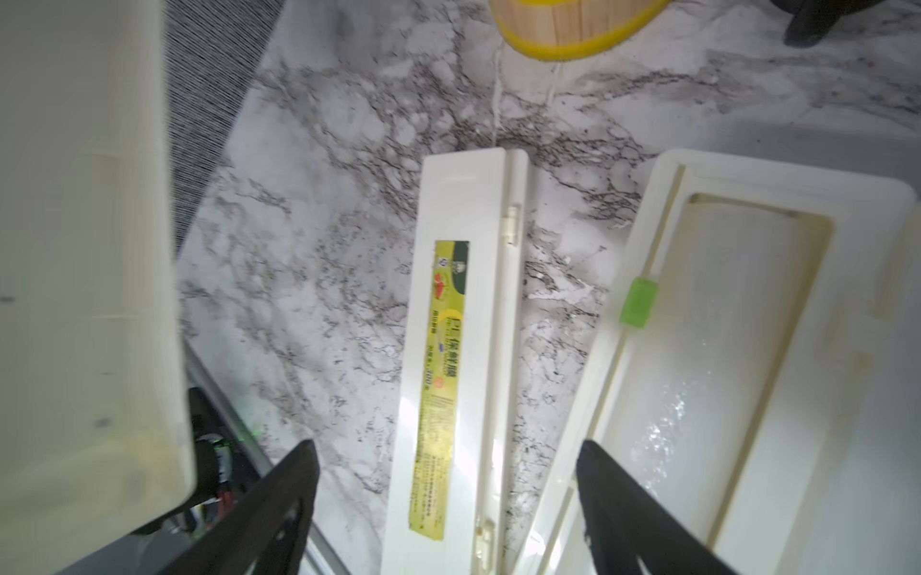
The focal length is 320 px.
Width-wise, the yellow-green label comes in at 0.028 m.
Of the green clip and the yellow-green label, the camera is closer to the green clip.
